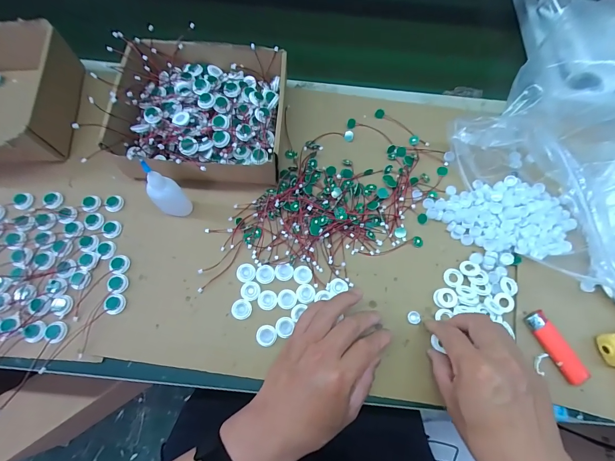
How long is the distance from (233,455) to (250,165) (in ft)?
1.027

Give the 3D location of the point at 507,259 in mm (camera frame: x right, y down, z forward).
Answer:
(247, 36, 390)

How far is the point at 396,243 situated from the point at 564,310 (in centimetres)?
21.9

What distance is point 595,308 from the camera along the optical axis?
15.28 inches

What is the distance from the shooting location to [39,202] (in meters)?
0.410

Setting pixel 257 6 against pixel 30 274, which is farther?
pixel 257 6

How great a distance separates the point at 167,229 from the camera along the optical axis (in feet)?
1.323

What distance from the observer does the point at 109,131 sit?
377 millimetres

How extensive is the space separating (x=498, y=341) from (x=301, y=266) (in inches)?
8.57

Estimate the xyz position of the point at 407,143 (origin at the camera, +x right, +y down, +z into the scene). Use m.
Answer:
(0.147, -0.128, 0.462)

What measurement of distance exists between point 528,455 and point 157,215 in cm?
44.9

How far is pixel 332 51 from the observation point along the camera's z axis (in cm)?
54.8

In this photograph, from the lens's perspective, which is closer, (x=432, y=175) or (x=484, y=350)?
(x=484, y=350)

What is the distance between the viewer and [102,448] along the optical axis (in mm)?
912

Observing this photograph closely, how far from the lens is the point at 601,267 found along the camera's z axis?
383 millimetres

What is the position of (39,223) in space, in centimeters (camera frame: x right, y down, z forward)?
(-33.9, -0.9, 40.0)

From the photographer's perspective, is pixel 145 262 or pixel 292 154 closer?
pixel 145 262

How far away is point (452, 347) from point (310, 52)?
49.3 cm

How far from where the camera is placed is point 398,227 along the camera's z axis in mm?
414

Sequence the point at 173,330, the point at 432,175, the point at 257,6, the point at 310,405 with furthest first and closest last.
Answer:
the point at 257,6 > the point at 432,175 > the point at 173,330 > the point at 310,405

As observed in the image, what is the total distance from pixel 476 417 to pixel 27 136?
56.1cm

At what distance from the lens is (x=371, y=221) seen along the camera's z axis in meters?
0.413

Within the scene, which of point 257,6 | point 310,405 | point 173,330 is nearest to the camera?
point 310,405
